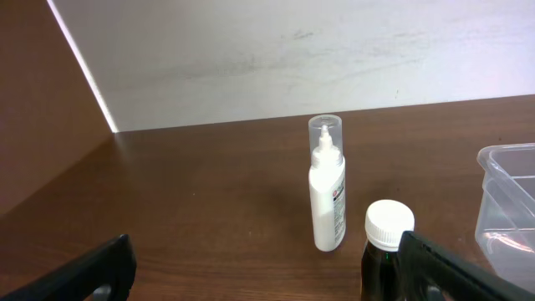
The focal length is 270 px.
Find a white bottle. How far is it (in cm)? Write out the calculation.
Pixel: (328, 168)
Endpoints: (309, 188), (344, 187)
Apparent size = sqrt((344 - 309)^2 + (188 - 187)^2) = 35 px
Real size: about 3.4 cm
Distance = focal length * real size / apparent size = 270 * 3.4 / 35 = 26.2 cm
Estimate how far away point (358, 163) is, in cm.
43.2
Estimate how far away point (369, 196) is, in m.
0.361
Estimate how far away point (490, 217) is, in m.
0.240
